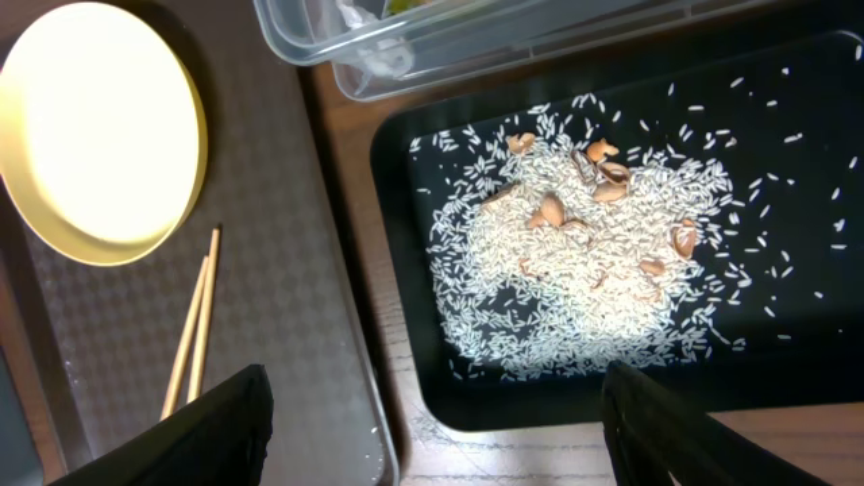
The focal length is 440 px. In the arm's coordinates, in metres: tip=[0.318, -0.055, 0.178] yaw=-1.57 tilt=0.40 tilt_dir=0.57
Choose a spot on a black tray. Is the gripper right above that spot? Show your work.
Black tray: at (797, 371)
Going straight down, the gripper lands at: (495, 271)
Offset right in the image ~ 0.164 m
Offset up in the image ~ -0.047 m
Image right, in the arm's axes = (cos(yaw), sin(yaw)) = (cos(-1.57), sin(-1.57)) = (0.001, -1.000)
Image up, in the arm's axes = (-sin(yaw), cos(yaw)) = (1.000, 0.001)
Move = offset right * image right + offset up * image up = 0.164 * (0.001, -1.000) + (-0.047) * (1.000, 0.001) = (-0.047, -0.164) m
New position = tip + move = (0.318, -0.055) + (-0.047, -0.164) = (0.271, -0.219) m
Distance to move = sqrt((-0.047)**2 + (-0.164)**2) = 0.171 m
Lined up (within 0.02 m)? 0.171 >= 0.02, so no
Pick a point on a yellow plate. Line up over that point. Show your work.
Yellow plate: at (103, 130)
Going straight down, the gripper lands at: (495, 271)
Offset right in the image ~ -0.298 m
Offset up in the image ~ 0.095 m
Image right, in the arm's axes = (cos(yaw), sin(yaw)) = (cos(-1.57), sin(-1.57)) = (0.001, -1.000)
Image up, in the arm's axes = (-sin(yaw), cos(yaw)) = (1.000, 0.001)
Move = offset right * image right + offset up * image up = -0.298 * (0.001, -1.000) + 0.095 * (1.000, 0.001) = (0.095, 0.298) m
New position = tip + move = (0.318, -0.055) + (0.095, 0.298) = (0.413, 0.243) m
Distance to move = sqrt(0.095**2 + 0.298**2) = 0.313 m
Lined up already (within 0.02 m)? 0.313 >= 0.02, so no
